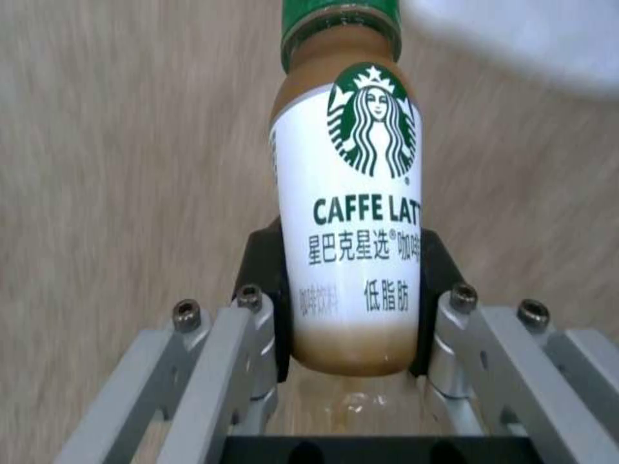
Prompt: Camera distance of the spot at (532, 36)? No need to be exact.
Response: 0.34m

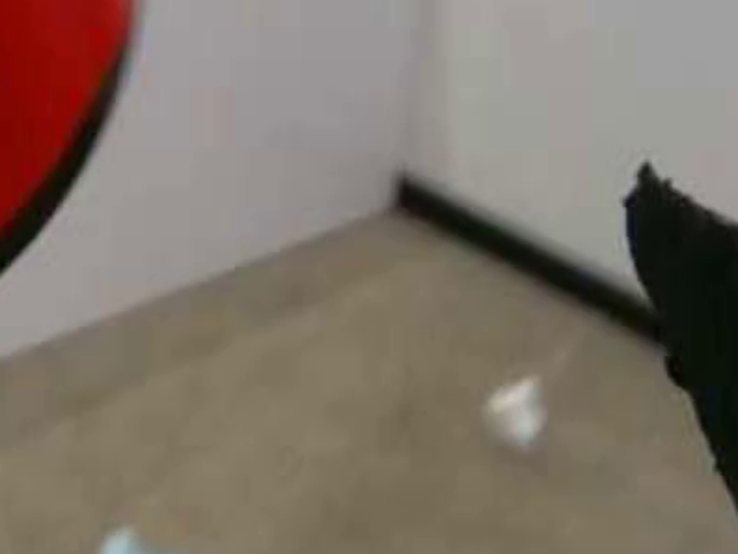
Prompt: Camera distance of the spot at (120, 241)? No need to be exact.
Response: 1.08m

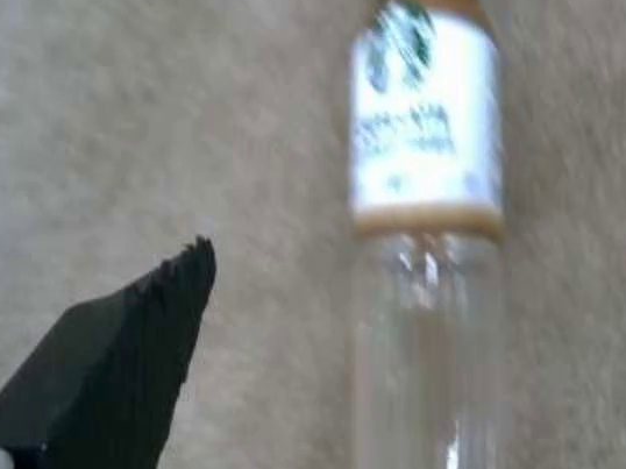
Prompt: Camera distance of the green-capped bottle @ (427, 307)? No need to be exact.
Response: 0.21m

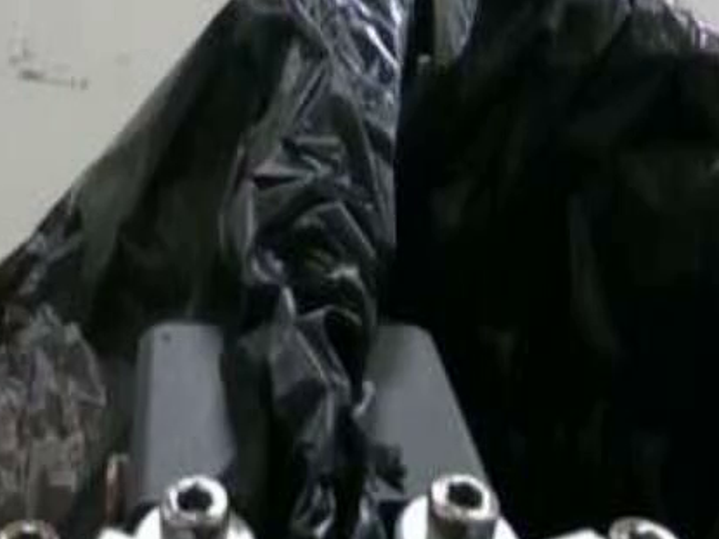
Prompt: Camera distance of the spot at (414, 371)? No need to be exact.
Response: 0.13m

